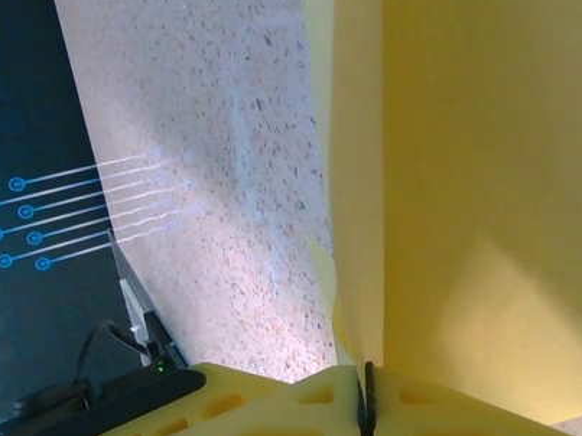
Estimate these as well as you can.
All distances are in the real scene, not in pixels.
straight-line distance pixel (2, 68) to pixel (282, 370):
0.573 meters
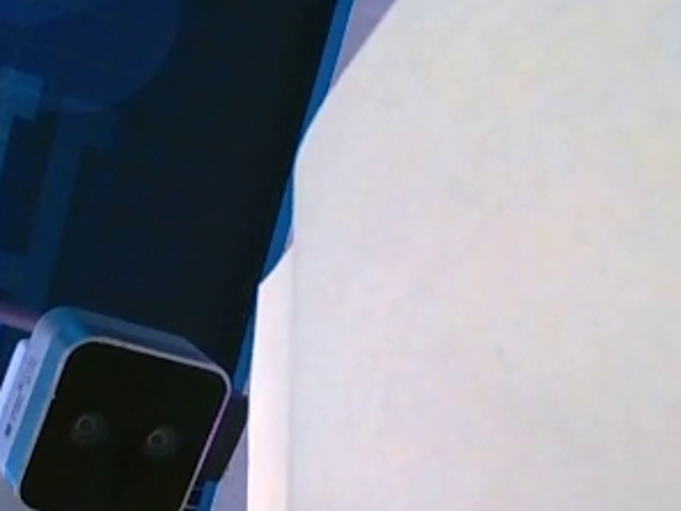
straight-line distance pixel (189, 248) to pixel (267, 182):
0.088 meters
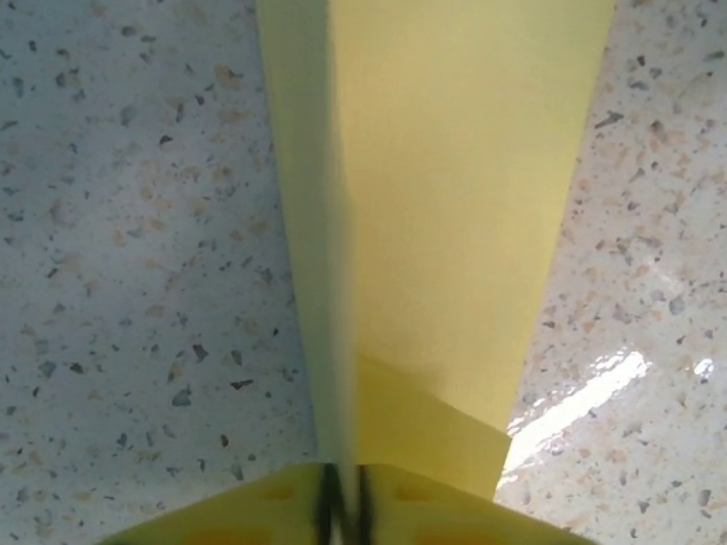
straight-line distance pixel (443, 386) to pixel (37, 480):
0.083 meters
